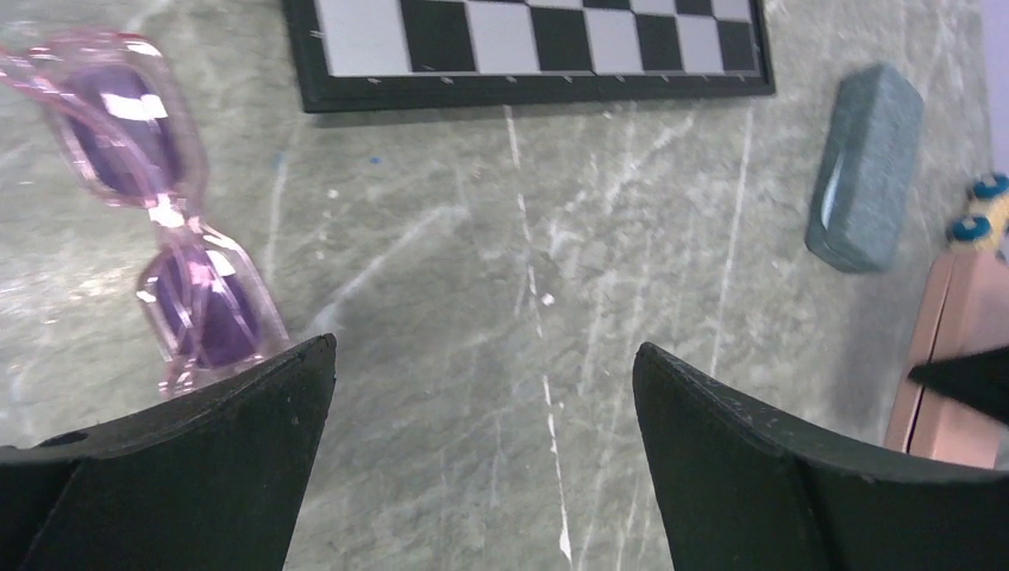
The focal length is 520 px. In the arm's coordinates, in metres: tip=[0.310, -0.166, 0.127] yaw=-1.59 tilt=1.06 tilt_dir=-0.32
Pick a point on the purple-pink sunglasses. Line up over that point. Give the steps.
Purple-pink sunglasses: at (167, 202)
Where the gripper would land: (382, 343)
Error right in the picture ≈ -0.091 m
Error up in the picture ≈ 0.055 m
Picture right, in the arm's axes = (cos(yaw), sin(yaw)) = (cos(-1.59), sin(-1.59)) = (-0.019, -1.000)
Picture up, in the arm's axes = (-sin(yaw), cos(yaw)) = (1.000, -0.019)
Move = error right * picture right + error up * picture up = -0.091 * (-0.019, -1.000) + 0.055 * (1.000, -0.019) = (0.057, 0.090) m
Goal = tip + move = (0.310, -0.166) + (0.057, 0.090) = (0.367, -0.076) m
Length of the move = sqrt(0.057^2 + 0.090^2) = 0.107 m
Lined up to begin with (within 0.02 m)? 0.107 >= 0.02, so no
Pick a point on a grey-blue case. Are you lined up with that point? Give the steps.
Grey-blue case: at (864, 167)
Where the gripper would land: (382, 343)
Error right in the picture ≈ 0.347 m
Error up in the picture ≈ 0.135 m
Picture right, in the arm's axes = (cos(yaw), sin(yaw)) = (cos(-1.59), sin(-1.59)) = (-0.019, -1.000)
Picture up, in the arm's axes = (-sin(yaw), cos(yaw)) = (1.000, -0.019)
Move = error right * picture right + error up * picture up = 0.347 * (-0.019, -1.000) + 0.135 * (1.000, -0.019) = (0.128, -0.350) m
Goal = tip + move = (0.310, -0.166) + (0.128, -0.350) = (0.438, -0.516) m
Length of the move = sqrt(0.128^2 + (-0.350)^2) = 0.373 m
Lined up (within 0.02 m)? 0.373 >= 0.02, so no
